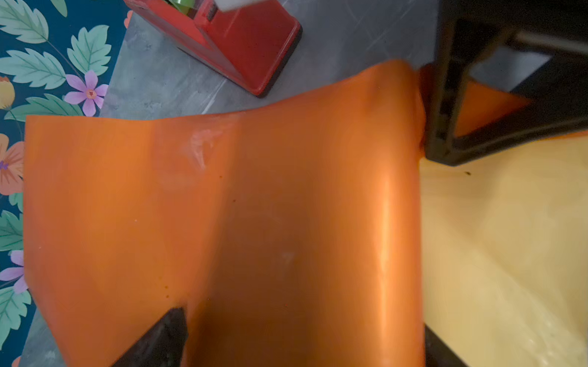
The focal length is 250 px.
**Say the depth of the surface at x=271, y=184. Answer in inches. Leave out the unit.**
3.6

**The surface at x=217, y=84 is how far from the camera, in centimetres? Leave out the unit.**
23.9

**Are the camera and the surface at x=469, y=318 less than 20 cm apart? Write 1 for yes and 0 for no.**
1

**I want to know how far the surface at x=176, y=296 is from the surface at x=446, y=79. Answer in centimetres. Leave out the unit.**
11.7

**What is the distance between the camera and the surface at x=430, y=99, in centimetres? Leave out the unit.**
8.6

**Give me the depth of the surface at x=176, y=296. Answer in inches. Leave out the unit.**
3.9

